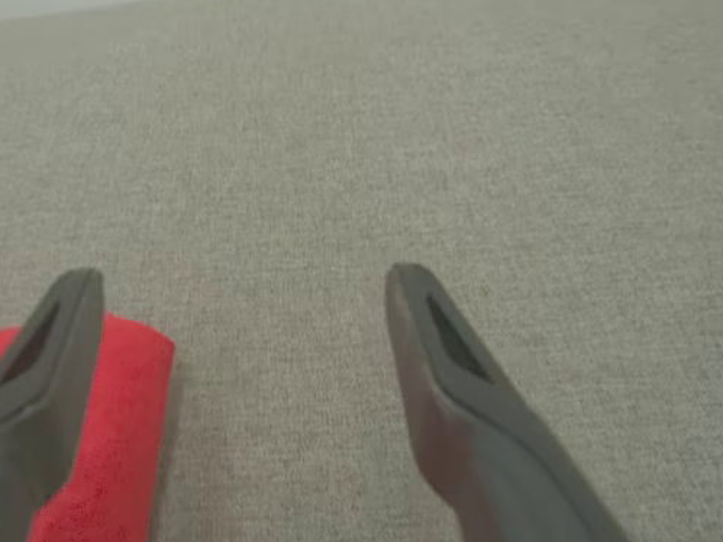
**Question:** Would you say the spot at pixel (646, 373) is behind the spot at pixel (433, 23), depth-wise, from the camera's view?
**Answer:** nope

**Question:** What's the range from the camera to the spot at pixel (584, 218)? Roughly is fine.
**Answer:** Maybe 236 millimetres.

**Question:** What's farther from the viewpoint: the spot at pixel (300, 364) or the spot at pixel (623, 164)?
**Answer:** That's the spot at pixel (623, 164).

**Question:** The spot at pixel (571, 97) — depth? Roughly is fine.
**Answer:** Maybe 284 millimetres.

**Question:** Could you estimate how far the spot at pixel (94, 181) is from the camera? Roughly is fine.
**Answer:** The depth is 257 millimetres.

